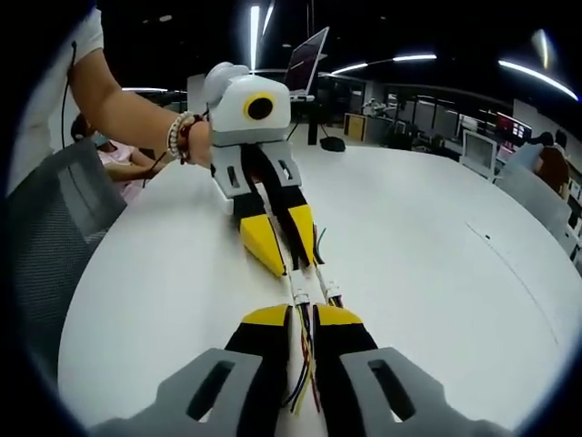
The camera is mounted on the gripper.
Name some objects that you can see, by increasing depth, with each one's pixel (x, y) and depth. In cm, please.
beaded bracelet: [178, 129]; 18.3 cm
monitor: [302, 66]; 48.2 cm
black computer mouse: [332, 144]; 51.1 cm

